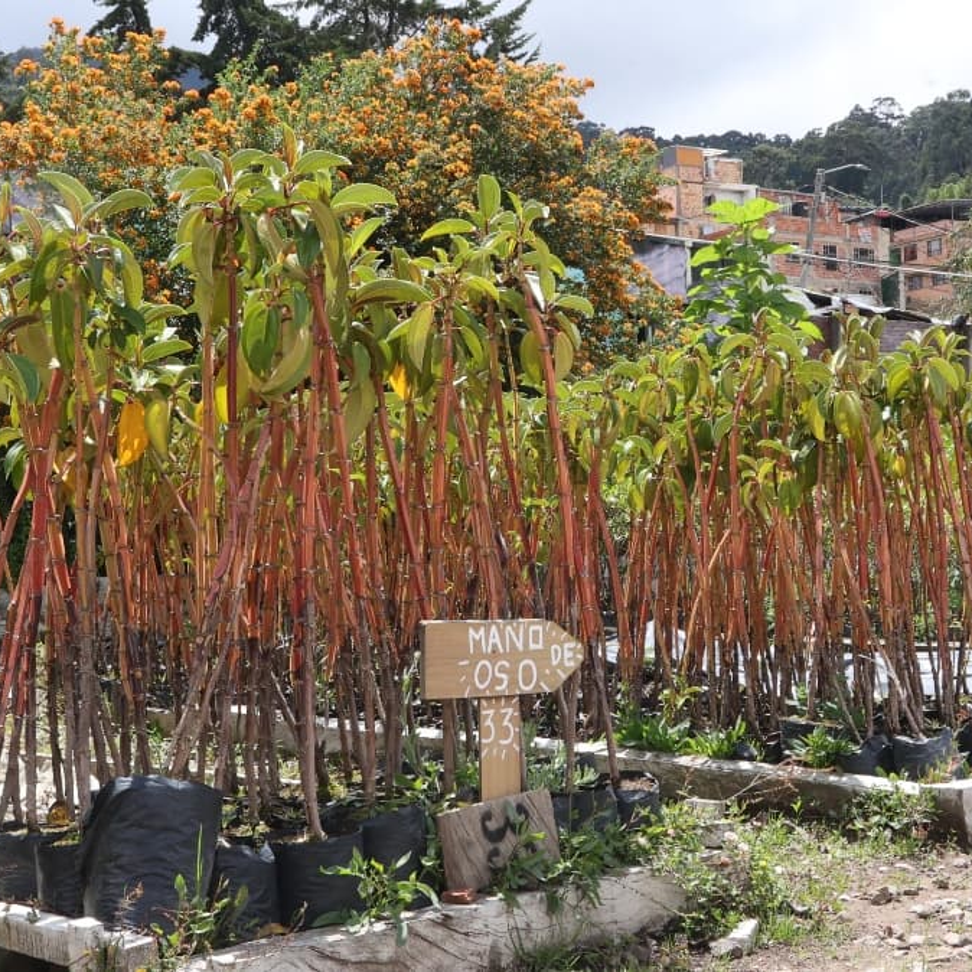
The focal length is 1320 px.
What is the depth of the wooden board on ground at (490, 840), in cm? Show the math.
Edge pixels: (441, 857), (557, 829)
Actual size ≈ 26.4 cm
Size in the image = √((557 − 441)² + (857 − 829)²) = 119 px
Depth = focal length × actual size / size in the image = 1320 × 26.4 / 119 = 292.8 cm
